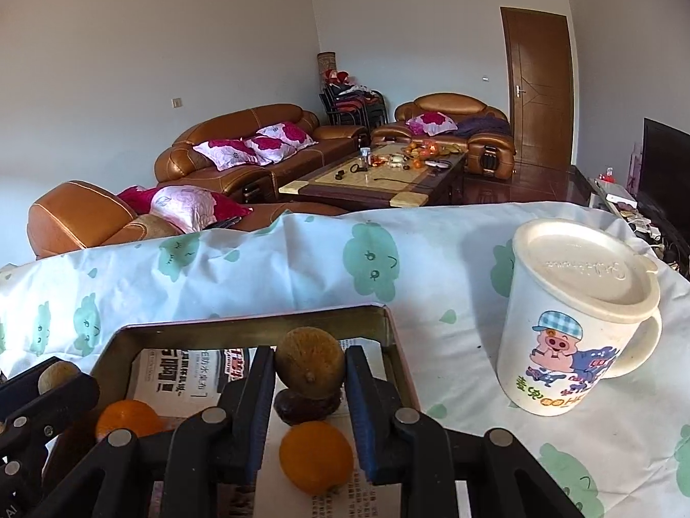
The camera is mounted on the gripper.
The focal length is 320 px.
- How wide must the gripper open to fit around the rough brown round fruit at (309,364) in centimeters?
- 2.6 cm
